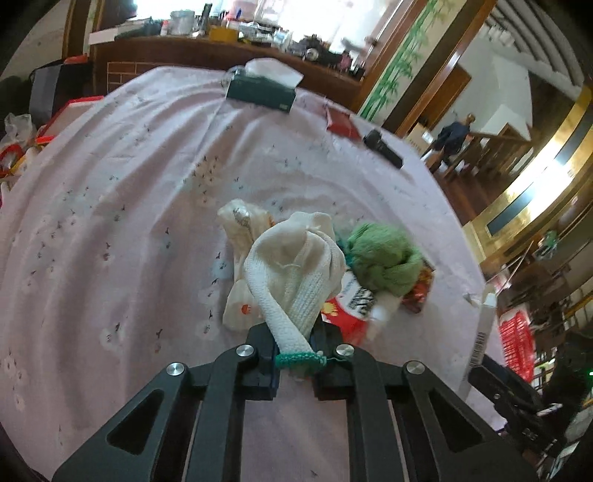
* **pixel of the green cloth ball:** [385, 259]
* **the red-and-white packet depth (from camera):** 18.7 centimetres.
* **depth at pixel [352, 210]:** 32.9 centimetres.
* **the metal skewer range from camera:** No metal skewer in view.
* **pixel of the red packet:** [341, 122]
